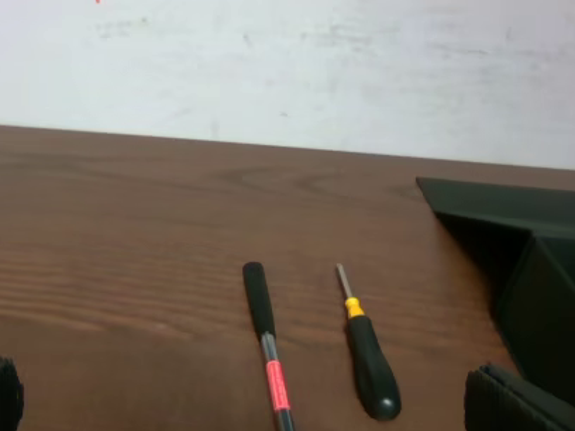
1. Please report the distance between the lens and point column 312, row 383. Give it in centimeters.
Close to 29.5 centimeters.
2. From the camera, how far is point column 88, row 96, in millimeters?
I'd estimate 569 millimeters.
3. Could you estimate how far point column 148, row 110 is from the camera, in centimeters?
About 58.0 centimeters from the camera.
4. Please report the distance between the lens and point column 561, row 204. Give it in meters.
Close to 0.547 meters.
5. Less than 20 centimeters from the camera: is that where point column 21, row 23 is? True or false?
false
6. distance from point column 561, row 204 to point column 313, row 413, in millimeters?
About 421 millimeters, straight-line.
